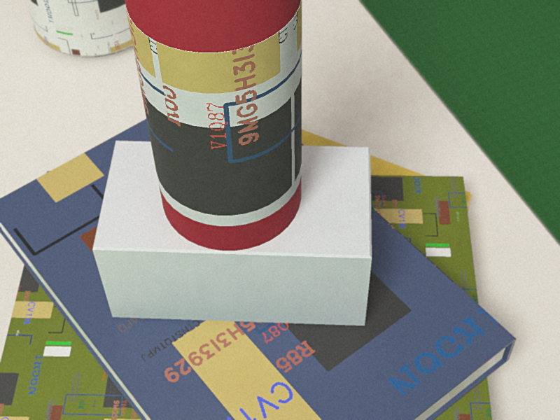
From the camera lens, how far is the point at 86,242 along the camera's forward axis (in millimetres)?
401

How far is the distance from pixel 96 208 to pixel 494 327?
0.18 metres

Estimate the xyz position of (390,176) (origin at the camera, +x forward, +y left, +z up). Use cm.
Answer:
(44.5, -5.3, 1.6)

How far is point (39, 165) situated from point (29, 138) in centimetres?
2.1

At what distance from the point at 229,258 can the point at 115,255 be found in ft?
0.14

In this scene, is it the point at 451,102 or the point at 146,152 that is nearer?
the point at 146,152

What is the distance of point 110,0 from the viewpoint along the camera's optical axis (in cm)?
50.5

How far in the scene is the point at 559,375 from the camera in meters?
0.41

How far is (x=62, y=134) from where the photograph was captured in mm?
499

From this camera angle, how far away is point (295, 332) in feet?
1.22

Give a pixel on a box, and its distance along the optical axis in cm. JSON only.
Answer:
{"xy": [245, 281], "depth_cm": 35.2}

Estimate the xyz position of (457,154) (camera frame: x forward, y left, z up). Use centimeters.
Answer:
(48.6, -9.3, 2.9)

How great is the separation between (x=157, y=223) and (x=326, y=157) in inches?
2.82

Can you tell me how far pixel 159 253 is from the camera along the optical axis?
1.115 ft

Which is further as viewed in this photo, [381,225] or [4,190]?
[4,190]

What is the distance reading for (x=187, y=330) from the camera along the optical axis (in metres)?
0.37

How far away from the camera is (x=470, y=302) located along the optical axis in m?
0.38
